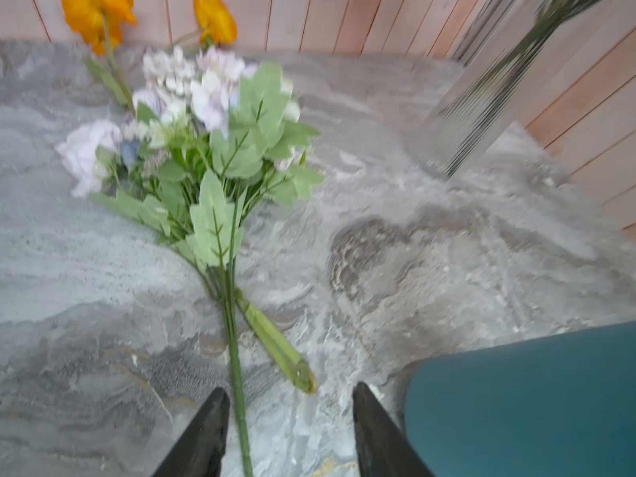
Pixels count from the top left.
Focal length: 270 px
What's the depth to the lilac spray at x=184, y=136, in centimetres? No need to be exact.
About 18 centimetres

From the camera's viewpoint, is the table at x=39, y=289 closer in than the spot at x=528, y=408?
No

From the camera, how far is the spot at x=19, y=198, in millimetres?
About 188 millimetres

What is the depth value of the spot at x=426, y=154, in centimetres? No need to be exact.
About 38 centimetres

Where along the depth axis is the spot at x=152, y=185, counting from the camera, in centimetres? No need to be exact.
About 20 centimetres

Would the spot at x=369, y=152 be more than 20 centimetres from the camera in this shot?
Yes

